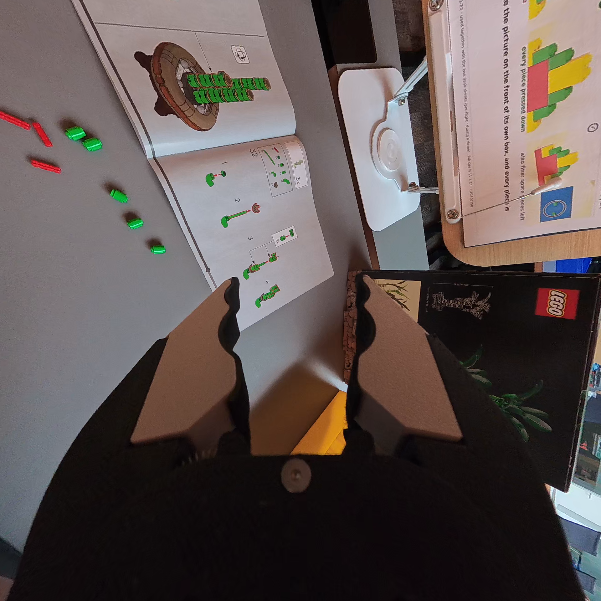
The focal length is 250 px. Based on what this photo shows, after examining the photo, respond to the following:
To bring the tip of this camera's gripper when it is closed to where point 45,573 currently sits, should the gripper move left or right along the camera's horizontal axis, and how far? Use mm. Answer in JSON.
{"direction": "left", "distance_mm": 41}

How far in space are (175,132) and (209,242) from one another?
0.10 metres

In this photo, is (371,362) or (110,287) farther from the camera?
(110,287)

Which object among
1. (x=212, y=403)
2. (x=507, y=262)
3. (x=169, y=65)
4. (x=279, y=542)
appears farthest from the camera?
(x=507, y=262)

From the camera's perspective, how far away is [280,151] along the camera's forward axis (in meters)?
0.30

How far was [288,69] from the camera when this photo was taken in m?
0.30

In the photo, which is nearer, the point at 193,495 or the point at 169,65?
the point at 193,495

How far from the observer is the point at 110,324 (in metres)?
0.23

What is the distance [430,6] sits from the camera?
0.23 m

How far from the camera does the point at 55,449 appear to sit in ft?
0.71

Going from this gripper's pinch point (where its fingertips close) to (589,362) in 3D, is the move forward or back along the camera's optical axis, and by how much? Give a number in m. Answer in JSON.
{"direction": "forward", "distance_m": 0.052}

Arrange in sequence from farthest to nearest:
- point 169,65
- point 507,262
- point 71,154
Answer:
point 507,262, point 169,65, point 71,154

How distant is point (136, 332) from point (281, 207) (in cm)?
21.2

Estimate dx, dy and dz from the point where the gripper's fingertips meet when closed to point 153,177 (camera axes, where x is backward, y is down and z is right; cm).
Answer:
(-8.1, -10.2, -13.5)

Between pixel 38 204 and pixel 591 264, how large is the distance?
2473 mm

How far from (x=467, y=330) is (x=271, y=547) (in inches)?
11.68

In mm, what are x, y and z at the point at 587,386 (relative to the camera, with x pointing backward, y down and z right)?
(-209, 71, 238)

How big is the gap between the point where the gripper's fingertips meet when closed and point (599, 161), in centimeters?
31.2

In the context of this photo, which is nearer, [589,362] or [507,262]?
[589,362]

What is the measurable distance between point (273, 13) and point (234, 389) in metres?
0.40

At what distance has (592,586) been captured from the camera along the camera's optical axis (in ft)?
10.35

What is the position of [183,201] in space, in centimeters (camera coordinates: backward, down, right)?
(-24.8, -9.8, -11.5)

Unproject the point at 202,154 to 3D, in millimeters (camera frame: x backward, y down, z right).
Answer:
(-255, -148, -99)

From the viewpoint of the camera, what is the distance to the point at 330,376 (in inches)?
16.03

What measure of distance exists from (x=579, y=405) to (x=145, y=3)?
19.73 inches

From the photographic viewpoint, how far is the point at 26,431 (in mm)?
204

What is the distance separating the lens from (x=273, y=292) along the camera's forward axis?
32.7cm
